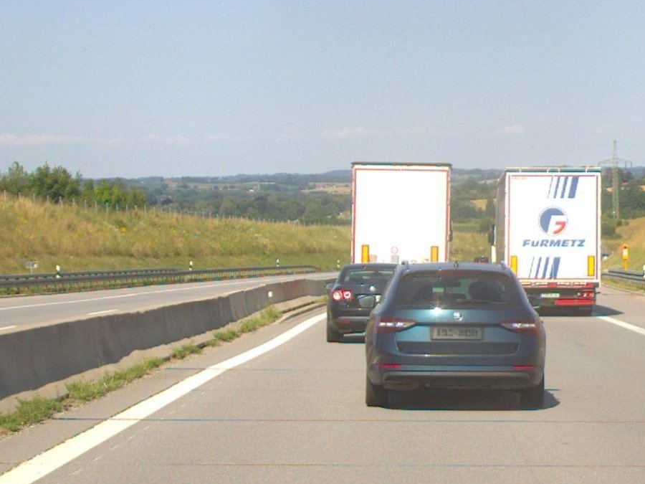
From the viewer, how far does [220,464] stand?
17.6 metres

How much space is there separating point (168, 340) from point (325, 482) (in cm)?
1790

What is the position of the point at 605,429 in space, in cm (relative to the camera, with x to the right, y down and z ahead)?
(247, 162, 2130)

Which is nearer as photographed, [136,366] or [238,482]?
[238,482]

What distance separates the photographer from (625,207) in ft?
209

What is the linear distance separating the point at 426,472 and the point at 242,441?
10.7 ft

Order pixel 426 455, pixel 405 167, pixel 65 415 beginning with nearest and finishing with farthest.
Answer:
1. pixel 426 455
2. pixel 65 415
3. pixel 405 167

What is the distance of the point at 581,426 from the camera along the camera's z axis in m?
21.7

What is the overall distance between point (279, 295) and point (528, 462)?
39388 mm

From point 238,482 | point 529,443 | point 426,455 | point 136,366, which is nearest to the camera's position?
point 238,482

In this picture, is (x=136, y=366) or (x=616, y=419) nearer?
(x=616, y=419)

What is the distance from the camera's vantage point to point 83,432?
2065 centimetres

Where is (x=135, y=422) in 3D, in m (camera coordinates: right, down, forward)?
(-1.66, 1.59, 21.83)

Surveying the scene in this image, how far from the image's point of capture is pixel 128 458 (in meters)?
18.3

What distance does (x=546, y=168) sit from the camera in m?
64.4

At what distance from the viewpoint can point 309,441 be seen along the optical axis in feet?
65.3

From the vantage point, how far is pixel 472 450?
19.0 m

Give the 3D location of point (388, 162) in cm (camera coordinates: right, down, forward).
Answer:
(168, -203, 6326)

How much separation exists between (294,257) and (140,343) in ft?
98.6

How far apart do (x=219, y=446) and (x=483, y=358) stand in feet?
12.9

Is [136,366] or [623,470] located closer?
[623,470]

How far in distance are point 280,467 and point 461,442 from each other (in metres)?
2.74

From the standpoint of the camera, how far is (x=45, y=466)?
17.3 meters
